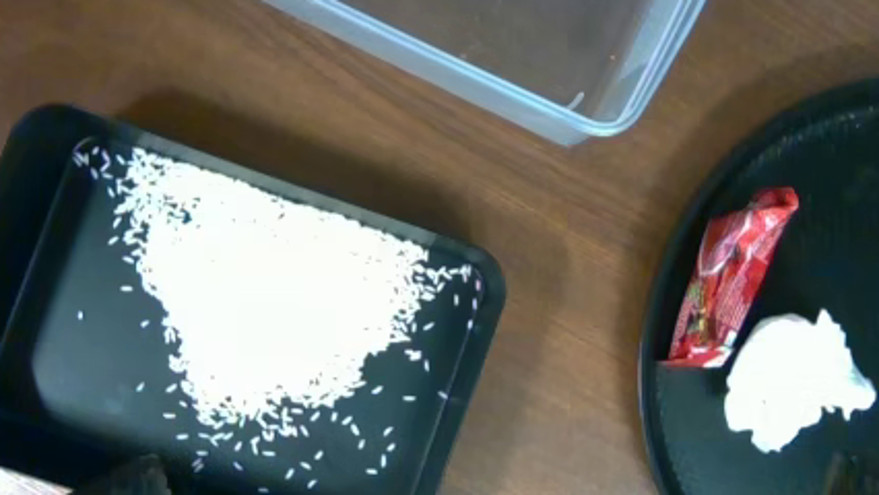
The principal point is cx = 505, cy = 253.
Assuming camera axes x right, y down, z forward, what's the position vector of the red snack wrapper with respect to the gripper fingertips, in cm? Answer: (13.2, -4.4, 27.3)
